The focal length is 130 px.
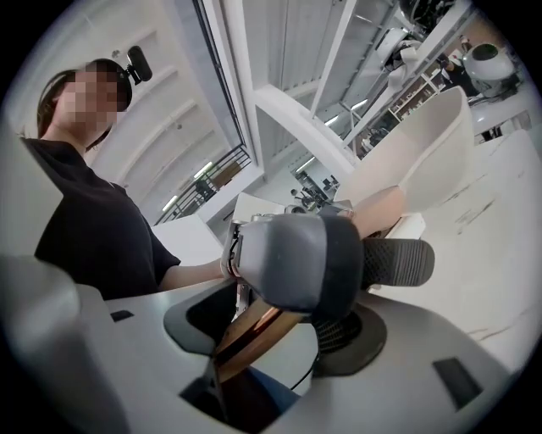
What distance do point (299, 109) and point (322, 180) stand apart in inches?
191.38

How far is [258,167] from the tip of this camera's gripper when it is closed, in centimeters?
380.8

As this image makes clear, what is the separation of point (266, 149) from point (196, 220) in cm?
202.9

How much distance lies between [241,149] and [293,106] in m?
3.095

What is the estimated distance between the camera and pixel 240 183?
3614 millimetres

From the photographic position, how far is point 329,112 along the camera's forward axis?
306.7 cm

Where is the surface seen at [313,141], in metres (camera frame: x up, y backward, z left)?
(0.751, -1.122, -0.414)

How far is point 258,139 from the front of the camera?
83.13 inches

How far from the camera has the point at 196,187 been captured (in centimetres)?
375.9

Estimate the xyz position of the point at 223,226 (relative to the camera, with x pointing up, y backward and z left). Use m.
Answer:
(-0.299, -4.257, 1.677)

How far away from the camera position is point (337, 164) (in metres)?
1.089

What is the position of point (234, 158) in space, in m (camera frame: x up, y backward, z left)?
(1.901, -3.814, 1.207)

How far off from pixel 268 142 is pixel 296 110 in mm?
1449

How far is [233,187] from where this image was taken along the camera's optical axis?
361.5 cm

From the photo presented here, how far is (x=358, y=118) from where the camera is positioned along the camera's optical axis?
1.040 m

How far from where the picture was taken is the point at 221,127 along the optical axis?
151.66 inches

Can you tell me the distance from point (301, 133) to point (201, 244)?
203.7 cm

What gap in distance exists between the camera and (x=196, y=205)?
149.75 inches

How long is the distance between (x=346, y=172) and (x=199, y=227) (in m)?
2.192

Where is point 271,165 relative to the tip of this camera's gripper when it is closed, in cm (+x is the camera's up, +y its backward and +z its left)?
(161.5, -355.0, 0.3)
